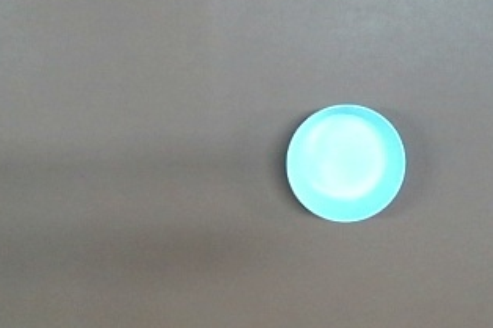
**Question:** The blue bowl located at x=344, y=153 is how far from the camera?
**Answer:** 63.4 centimeters

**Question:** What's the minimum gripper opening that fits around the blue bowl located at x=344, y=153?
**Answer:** 12.0 centimeters

